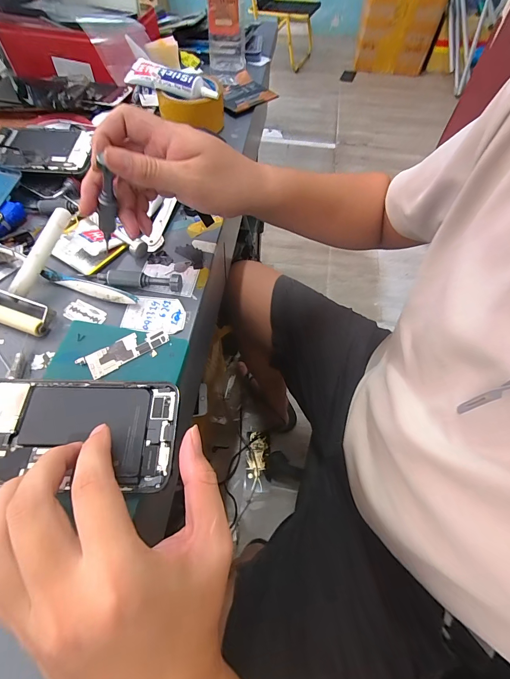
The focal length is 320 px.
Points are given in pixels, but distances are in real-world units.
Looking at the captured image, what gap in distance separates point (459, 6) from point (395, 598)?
2.854 meters

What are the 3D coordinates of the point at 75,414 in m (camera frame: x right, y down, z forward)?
(-0.132, 0.054, 0.231)

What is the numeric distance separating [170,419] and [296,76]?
8.936 ft

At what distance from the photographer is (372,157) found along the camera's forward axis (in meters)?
1.654

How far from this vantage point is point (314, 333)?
570mm

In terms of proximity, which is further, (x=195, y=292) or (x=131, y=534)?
(x=195, y=292)

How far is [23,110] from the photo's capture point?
428 mm

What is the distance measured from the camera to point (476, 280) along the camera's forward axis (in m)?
0.253

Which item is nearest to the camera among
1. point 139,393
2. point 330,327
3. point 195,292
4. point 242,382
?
point 139,393

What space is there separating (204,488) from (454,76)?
107.32 inches

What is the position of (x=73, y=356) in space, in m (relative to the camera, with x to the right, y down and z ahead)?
(-0.152, 0.013, 0.261)

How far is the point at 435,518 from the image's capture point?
0.253 metres

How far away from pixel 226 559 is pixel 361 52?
279.9cm

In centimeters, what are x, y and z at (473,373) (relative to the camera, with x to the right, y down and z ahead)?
(15.4, 2.3, 23.7)

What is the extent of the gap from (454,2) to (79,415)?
9.422 ft

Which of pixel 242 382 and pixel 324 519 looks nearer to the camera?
pixel 324 519

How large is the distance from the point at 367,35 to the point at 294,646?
281.5cm

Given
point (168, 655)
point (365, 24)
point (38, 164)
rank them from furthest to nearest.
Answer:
point (365, 24) → point (38, 164) → point (168, 655)

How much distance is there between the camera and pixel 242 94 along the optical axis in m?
0.498

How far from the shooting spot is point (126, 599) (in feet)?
0.482

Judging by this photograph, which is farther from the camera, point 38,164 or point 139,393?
point 38,164

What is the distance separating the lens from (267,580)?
39.0 cm

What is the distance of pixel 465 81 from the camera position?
73.95 inches
